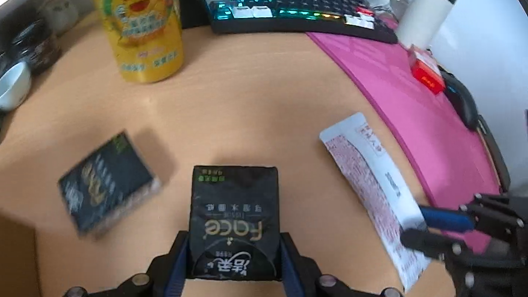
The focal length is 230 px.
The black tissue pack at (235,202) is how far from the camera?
Its depth is about 109 mm.
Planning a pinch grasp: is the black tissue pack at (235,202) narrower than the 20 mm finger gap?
no
